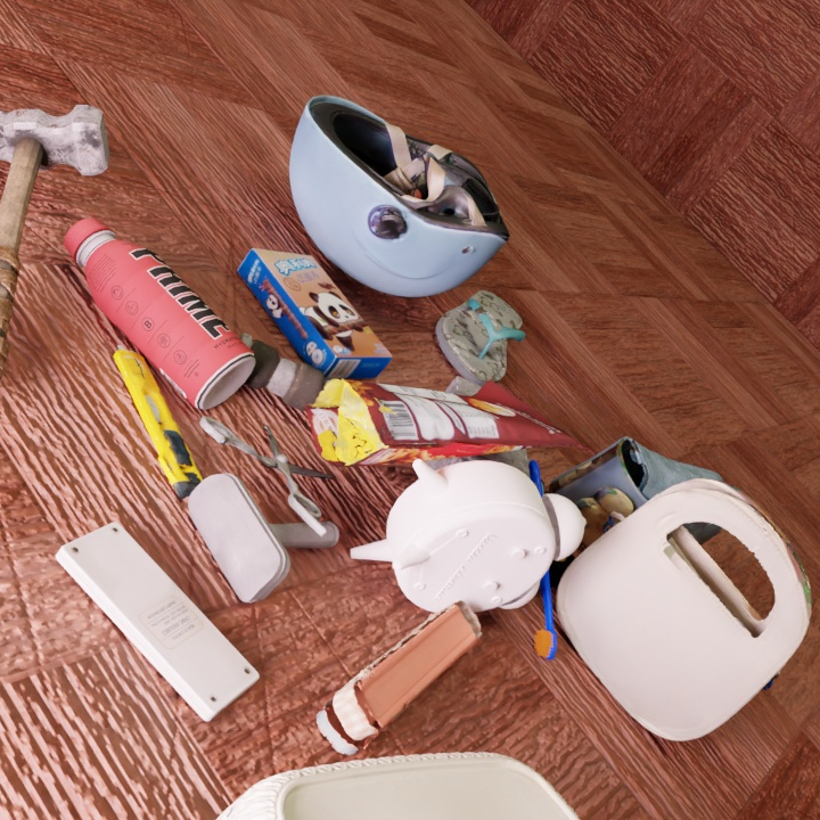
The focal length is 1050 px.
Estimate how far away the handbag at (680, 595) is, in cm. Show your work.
Edge pixels: (599, 682), (779, 530)
Actual size across the line of sight ≈ 20.3 cm
Size in the image = sqrt((779 - 599)^2 + (682 - 530)^2) = 236 px
Distance = focal length * actual size / size in the image = 1050 * 20.3 / 236 = 90.3 cm
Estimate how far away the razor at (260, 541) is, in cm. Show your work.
Edge pixels: (206, 477), (285, 579)
Actual size across the line of sight ≈ 9.2 cm
Size in the image = sqrt((285 - 206)^2 + (579 - 477)^2) = 129 px
Distance = focal length * actual size / size in the image = 1050 * 9.2 / 129 = 74.9 cm
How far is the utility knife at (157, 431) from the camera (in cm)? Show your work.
Edge pixels: (122, 348), (190, 493)
Actual size across the line of sight ≈ 11.8 cm
Size in the image = sqrt((190 - 122)^2 + (493 - 348)^2) = 160 px
Distance = focal length * actual size / size in the image = 1050 * 11.8 / 160 = 77.4 cm
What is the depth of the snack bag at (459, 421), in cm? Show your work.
Edge pixels: (315, 440), (576, 442)
Actual size across the line of sight ≈ 20.7 cm
Size in the image = sqrt((576 - 315)^2 + (442 - 440)^2) = 261 px
Distance = focal length * actual size / size in the image = 1050 * 20.7 / 261 = 83.3 cm
